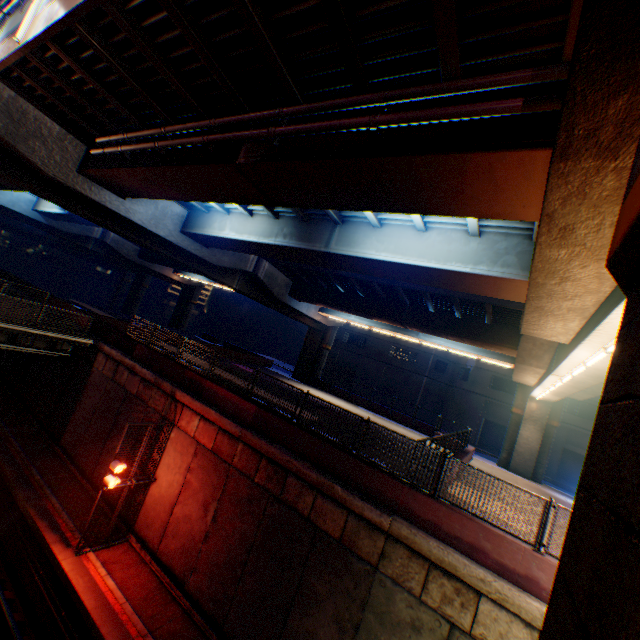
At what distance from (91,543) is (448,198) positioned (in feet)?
55.4

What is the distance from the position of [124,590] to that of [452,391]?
3832cm

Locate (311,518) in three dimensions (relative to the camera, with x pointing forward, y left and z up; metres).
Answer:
(10.06, 0.27, -6.24)

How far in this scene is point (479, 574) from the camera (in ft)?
25.0

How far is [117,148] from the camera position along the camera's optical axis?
11.8 metres

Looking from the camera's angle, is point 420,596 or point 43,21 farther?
point 43,21

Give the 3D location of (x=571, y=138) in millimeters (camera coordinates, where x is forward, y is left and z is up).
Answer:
(3691, -2901, 2094)

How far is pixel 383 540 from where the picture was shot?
892 cm

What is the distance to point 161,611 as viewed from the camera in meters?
10.8

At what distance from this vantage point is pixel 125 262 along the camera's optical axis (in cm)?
4241

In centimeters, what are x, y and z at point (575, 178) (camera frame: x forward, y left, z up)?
(411, -328, 182)

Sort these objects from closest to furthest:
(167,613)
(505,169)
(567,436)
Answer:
1. (505,169)
2. (167,613)
3. (567,436)

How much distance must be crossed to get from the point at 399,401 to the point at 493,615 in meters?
35.1

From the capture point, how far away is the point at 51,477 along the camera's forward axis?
15391 millimetres

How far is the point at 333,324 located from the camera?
3581cm

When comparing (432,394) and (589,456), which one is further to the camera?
(432,394)

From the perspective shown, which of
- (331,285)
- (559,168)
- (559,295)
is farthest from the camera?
(331,285)

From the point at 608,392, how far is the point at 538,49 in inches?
239

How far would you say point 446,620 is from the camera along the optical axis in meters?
7.84

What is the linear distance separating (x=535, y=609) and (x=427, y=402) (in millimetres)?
35820

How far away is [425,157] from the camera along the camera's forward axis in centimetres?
590

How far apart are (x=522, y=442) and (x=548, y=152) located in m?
26.9

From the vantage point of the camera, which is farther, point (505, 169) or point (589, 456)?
point (505, 169)
